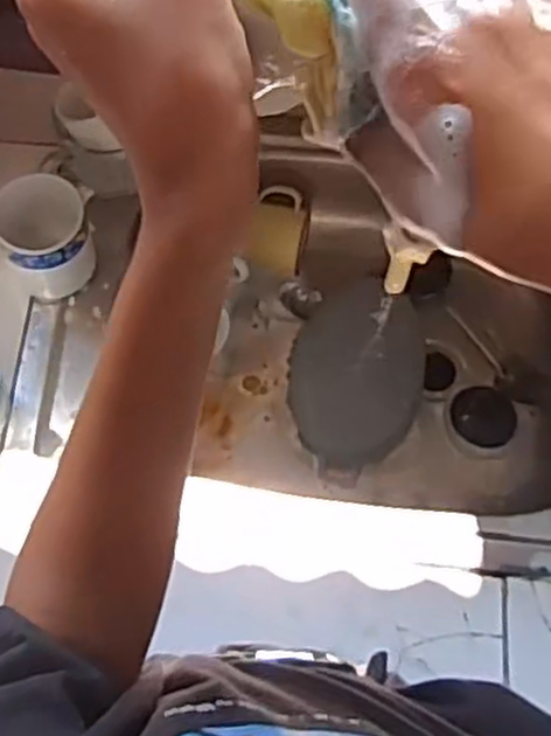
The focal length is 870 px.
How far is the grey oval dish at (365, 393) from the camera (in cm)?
89.7
